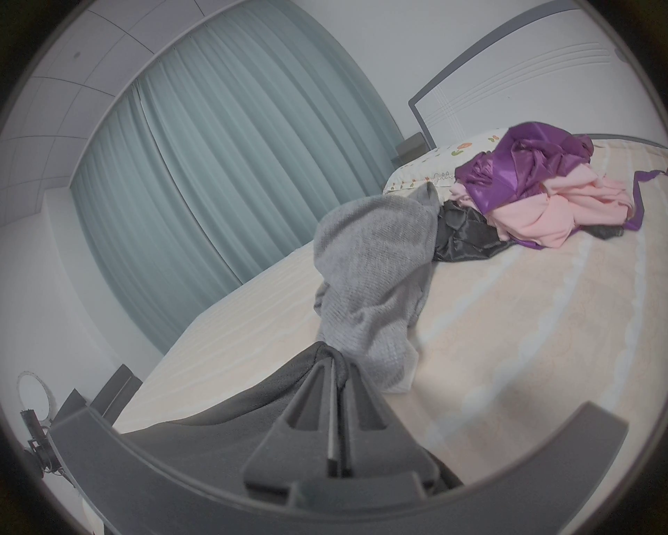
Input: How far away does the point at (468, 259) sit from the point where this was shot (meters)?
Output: 0.196 meters
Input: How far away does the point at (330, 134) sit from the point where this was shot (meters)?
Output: 1.145 meters
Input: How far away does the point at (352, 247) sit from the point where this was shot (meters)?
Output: 0.185 meters
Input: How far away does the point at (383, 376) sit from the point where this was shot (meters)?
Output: 0.109 meters
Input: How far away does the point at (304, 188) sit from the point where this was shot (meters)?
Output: 1.229 meters
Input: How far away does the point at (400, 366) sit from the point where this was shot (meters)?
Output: 0.110 meters
